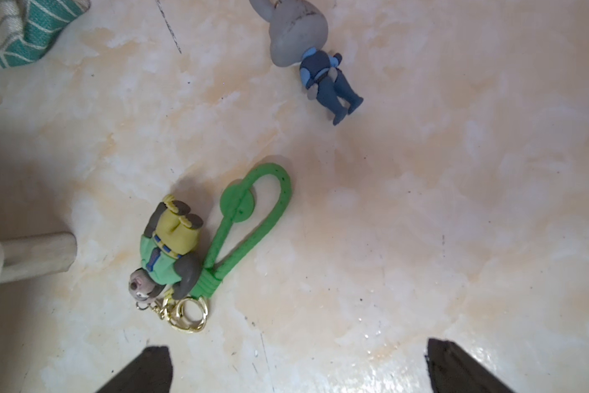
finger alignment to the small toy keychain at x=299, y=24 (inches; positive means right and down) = (0, -4)
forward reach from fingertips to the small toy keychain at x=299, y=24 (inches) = 4
